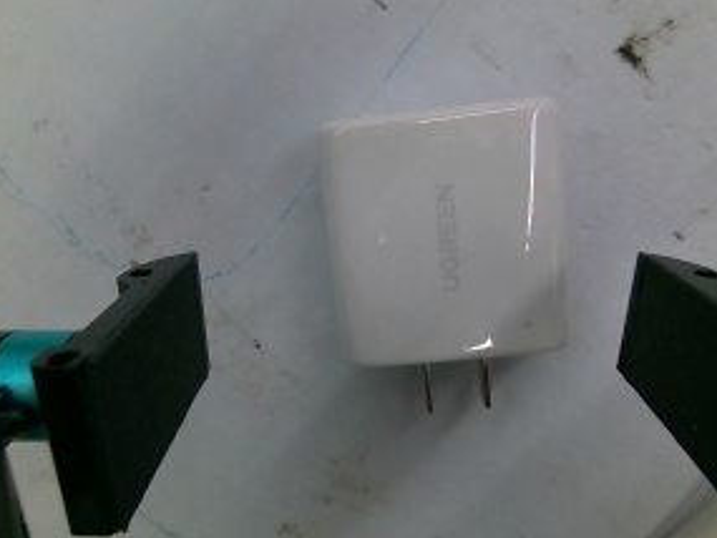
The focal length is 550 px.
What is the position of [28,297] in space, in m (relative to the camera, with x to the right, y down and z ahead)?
(-0.086, 0.008, 0.142)

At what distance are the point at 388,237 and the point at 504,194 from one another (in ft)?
0.076

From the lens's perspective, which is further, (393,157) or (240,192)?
(240,192)

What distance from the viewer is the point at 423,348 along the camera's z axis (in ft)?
0.354

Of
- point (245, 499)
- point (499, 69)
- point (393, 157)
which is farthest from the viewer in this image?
point (245, 499)

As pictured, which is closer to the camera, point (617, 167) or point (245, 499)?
point (617, 167)

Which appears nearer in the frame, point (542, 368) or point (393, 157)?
point (393, 157)

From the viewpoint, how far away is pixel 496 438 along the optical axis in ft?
0.452

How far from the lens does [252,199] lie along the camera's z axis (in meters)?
0.133

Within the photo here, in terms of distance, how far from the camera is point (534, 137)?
10.1 centimetres

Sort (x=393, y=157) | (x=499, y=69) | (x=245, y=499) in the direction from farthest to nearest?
(x=245, y=499) → (x=499, y=69) → (x=393, y=157)

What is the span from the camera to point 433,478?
14.1 centimetres

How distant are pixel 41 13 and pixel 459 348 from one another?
0.407 ft

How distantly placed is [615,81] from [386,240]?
0.218 ft

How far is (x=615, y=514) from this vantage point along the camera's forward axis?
0.138m

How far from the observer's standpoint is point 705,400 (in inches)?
3.25

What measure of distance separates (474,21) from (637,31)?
0.119ft

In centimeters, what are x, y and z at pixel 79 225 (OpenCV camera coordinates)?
(-7.0, -1.1, 13.8)

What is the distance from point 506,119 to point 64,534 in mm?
159

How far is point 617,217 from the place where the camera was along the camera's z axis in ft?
0.417

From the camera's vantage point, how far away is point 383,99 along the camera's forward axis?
5.01 inches

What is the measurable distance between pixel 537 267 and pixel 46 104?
121mm

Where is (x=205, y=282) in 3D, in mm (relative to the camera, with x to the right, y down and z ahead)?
(-38, 4, 137)
